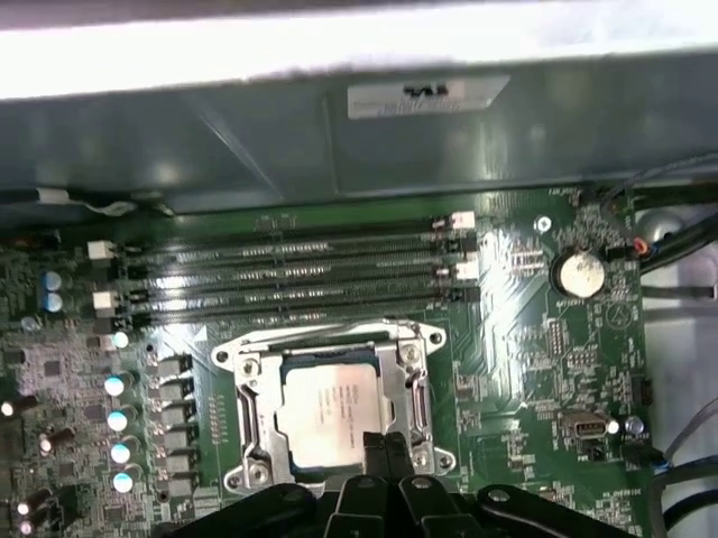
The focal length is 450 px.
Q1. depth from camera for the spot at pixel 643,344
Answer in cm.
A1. The spot at pixel 643,344 sits about 20.1cm away.

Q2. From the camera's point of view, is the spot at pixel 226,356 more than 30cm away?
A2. Nope

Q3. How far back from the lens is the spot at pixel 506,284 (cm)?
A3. The depth is 19.9cm.

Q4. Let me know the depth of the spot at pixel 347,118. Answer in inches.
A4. 3.8in.

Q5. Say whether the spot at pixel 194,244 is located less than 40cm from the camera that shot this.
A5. Yep

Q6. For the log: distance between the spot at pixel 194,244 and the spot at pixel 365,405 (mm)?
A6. Roughly 101mm in a straight line.

